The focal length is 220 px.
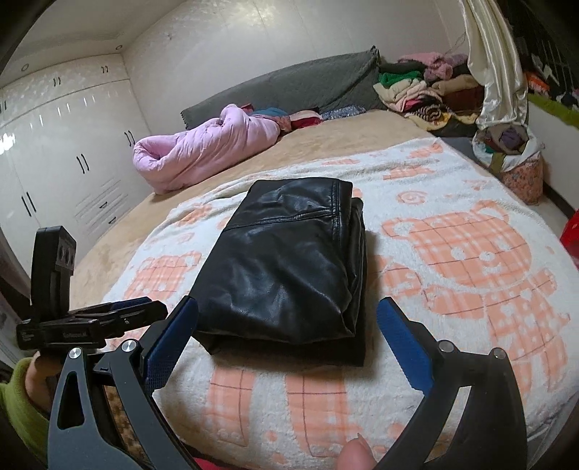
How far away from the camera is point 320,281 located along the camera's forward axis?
0.184m

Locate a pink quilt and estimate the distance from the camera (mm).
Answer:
(203, 144), 1060 mm

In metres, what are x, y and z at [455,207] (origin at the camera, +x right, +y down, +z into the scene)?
(0.313, -0.058, 0.329)

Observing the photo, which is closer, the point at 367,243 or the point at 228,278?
the point at 228,278

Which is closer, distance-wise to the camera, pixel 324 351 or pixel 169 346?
pixel 169 346

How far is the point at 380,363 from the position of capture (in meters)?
0.185

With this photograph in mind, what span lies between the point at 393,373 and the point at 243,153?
48.75 inches

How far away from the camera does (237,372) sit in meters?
0.221

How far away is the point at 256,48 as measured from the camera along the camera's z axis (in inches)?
64.69

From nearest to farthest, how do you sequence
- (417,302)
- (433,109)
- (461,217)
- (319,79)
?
(417,302), (461,217), (433,109), (319,79)

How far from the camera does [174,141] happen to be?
1184 millimetres

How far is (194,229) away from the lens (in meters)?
0.599

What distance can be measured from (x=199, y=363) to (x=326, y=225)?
24.0 centimetres

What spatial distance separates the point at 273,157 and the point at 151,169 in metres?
0.685

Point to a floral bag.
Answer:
[513, 159]

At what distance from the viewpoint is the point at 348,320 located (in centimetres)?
16.8

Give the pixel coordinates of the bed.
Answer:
(325,144)

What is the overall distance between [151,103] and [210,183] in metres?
2.338

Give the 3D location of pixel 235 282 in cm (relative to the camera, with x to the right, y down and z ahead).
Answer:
(-5.6, 4.7, 22.5)

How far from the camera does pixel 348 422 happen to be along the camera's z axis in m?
0.147
